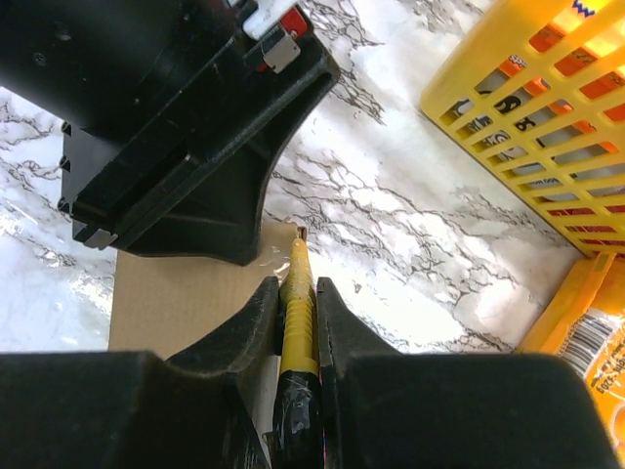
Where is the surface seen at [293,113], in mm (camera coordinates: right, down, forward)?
(-7, -40, 125)

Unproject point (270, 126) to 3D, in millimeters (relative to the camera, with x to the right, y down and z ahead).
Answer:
(-15, -37, 129)

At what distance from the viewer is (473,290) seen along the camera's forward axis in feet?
0.92

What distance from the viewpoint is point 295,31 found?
0.10 metres

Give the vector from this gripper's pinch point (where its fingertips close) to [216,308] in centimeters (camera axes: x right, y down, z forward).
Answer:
(-4.5, 1.8, 5.0)

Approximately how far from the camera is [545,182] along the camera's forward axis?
23.7cm

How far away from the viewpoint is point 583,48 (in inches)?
5.67

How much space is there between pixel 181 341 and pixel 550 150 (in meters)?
0.22

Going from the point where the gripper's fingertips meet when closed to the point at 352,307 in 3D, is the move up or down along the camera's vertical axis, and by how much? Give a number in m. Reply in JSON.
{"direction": "down", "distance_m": 0.029}

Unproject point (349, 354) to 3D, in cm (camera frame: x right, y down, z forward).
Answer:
(0.7, 2.4, 7.8)

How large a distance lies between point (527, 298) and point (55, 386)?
1.032 feet

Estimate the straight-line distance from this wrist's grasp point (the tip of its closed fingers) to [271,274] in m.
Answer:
0.06

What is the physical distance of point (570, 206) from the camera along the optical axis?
24.0cm

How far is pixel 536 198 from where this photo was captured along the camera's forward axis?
265mm

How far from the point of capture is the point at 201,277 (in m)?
0.20

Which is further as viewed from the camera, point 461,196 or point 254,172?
point 461,196

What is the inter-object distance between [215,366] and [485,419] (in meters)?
0.05

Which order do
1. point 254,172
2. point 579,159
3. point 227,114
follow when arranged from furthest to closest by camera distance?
point 579,159 > point 254,172 > point 227,114

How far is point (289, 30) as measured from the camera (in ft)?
0.34

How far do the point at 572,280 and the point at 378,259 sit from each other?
0.14 metres

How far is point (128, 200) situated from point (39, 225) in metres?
0.16

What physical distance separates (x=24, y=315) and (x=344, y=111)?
0.24m

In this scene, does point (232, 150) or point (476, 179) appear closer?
point (232, 150)

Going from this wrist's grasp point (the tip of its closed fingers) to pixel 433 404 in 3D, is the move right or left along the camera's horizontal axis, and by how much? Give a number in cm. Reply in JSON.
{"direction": "right", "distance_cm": 1.6}

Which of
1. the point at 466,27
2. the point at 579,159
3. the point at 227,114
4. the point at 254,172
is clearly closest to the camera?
the point at 227,114

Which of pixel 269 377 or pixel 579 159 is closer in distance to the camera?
pixel 269 377

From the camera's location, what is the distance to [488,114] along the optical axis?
215mm
